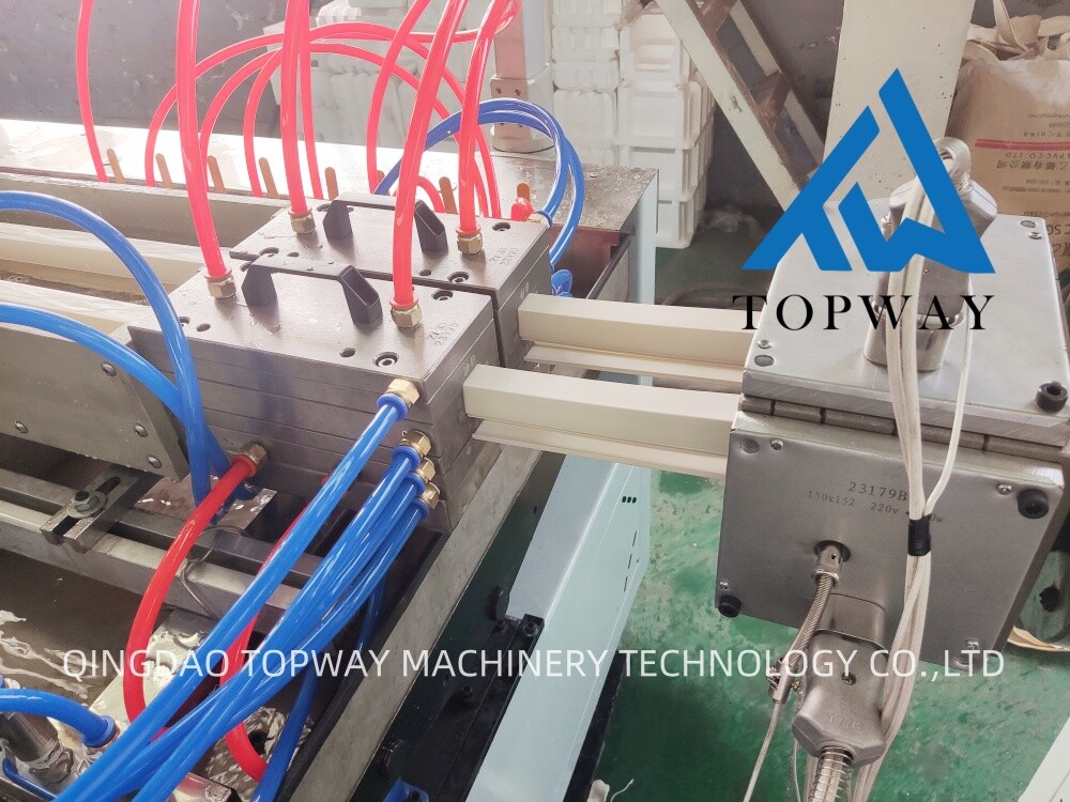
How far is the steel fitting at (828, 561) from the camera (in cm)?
42.7
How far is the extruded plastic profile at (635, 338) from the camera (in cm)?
62.3
